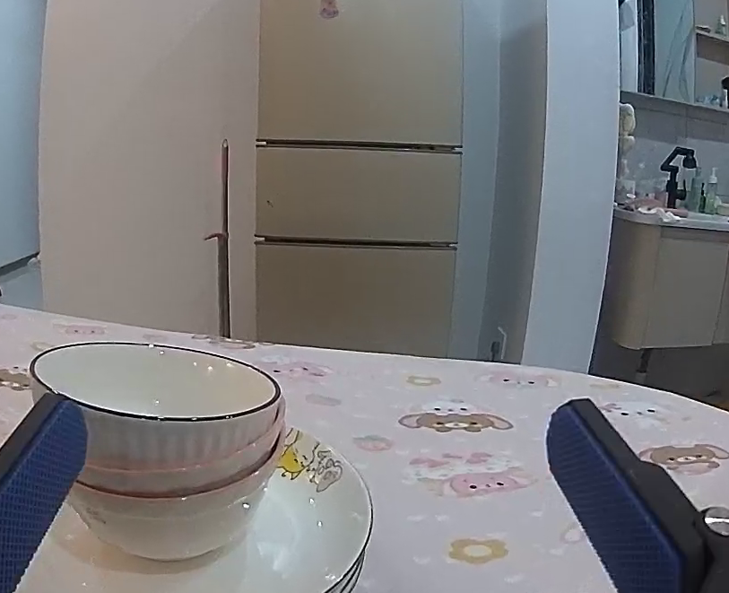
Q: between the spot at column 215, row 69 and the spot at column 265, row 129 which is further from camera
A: spot at column 215, row 69
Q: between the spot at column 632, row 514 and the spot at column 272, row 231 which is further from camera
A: spot at column 272, row 231
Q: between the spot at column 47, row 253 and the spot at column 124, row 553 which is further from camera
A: spot at column 47, row 253
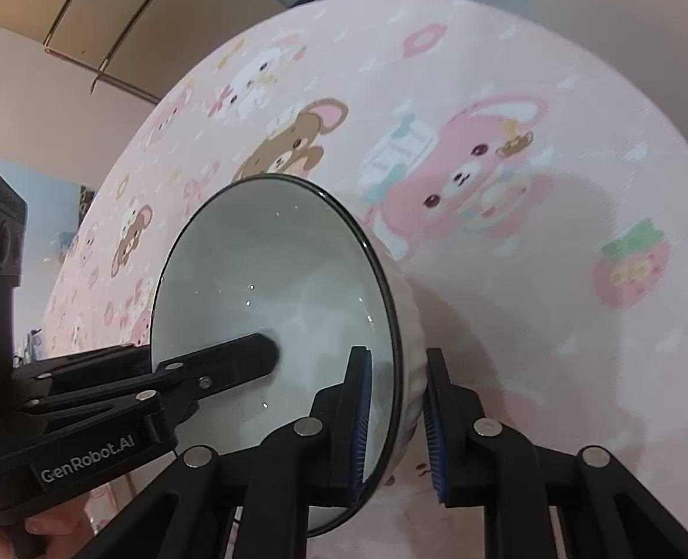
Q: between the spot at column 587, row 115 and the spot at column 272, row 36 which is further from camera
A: spot at column 272, row 36
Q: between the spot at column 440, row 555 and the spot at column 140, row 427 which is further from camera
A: spot at column 440, row 555
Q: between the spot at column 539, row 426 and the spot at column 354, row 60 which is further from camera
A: spot at column 354, row 60
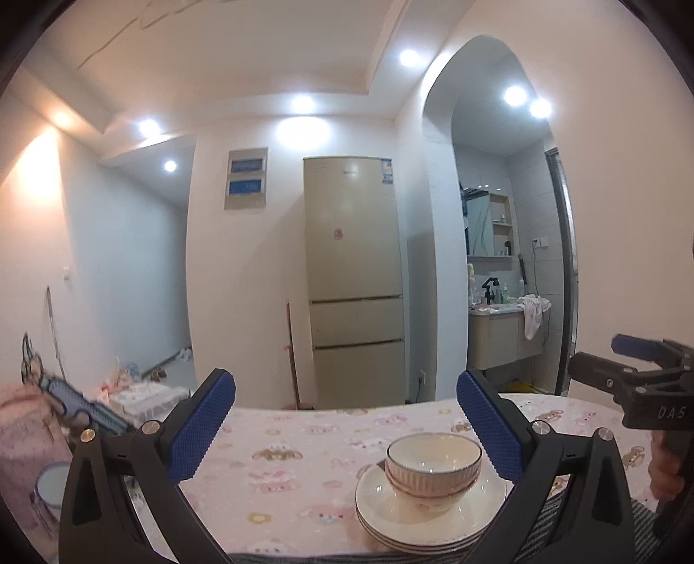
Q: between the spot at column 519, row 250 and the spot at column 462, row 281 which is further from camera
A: spot at column 519, row 250
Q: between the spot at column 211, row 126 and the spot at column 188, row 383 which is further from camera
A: spot at column 188, row 383
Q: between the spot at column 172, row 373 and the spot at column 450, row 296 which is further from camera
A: spot at column 172, row 373
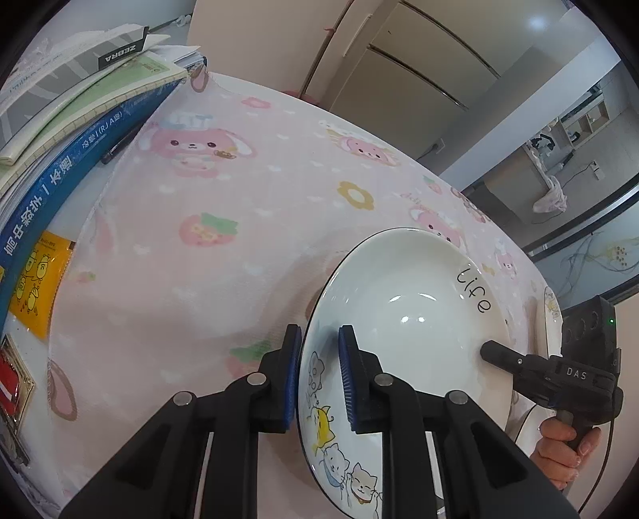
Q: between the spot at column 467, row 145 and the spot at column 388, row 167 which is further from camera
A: spot at column 467, row 145
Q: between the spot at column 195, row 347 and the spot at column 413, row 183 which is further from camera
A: spot at column 413, row 183
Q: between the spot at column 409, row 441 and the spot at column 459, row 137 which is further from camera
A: spot at column 459, row 137
